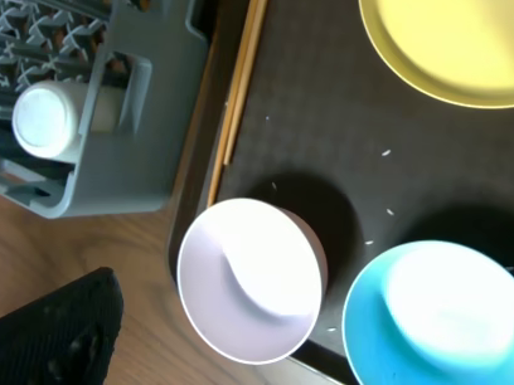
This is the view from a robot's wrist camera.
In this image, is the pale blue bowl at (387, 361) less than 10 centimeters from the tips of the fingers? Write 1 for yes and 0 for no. 0
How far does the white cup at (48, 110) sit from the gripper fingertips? 28.6 centimeters.
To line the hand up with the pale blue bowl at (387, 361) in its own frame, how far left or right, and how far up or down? 4.7 centimeters right; 17.5 centimeters down.
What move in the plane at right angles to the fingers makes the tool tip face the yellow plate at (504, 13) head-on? 12.7 centimeters right; 4.5 centimeters up.
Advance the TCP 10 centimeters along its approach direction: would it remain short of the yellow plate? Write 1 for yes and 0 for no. 1
